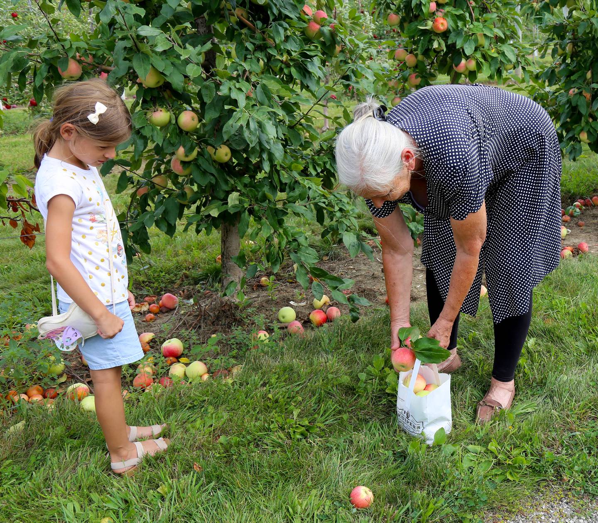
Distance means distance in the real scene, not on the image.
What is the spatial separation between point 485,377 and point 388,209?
927 millimetres

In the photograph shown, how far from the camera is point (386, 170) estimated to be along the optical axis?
1.61m

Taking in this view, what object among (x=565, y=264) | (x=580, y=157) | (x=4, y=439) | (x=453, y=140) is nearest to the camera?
(x=453, y=140)

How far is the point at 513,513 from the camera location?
1.72 metres

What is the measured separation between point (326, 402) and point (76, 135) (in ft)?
4.57

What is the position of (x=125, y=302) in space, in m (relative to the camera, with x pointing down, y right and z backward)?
(0.15, -0.61, -1.86)

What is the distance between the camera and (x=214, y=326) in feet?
9.65

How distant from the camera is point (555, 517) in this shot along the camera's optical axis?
1698 mm

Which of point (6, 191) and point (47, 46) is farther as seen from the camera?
point (47, 46)

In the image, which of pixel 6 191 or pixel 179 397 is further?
pixel 179 397

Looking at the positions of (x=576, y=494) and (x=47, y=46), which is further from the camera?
(x=47, y=46)

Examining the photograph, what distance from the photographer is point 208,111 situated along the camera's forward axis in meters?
2.15

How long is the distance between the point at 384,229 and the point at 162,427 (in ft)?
3.85

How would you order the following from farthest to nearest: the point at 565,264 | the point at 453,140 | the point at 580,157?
the point at 580,157 → the point at 565,264 → the point at 453,140

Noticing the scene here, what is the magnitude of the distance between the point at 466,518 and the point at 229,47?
7.21ft

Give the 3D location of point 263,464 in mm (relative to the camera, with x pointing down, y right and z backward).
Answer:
(718, -125, -1864)

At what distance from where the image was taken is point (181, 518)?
1.67 meters

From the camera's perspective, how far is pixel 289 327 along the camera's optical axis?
2.88 meters

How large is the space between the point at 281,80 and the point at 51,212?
4.46 ft

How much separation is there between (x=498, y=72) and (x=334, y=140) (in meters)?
1.36

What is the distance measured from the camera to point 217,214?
2.43 m

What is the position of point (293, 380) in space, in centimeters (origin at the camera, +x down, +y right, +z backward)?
(53, -2, -232)

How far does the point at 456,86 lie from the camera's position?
1.92 m
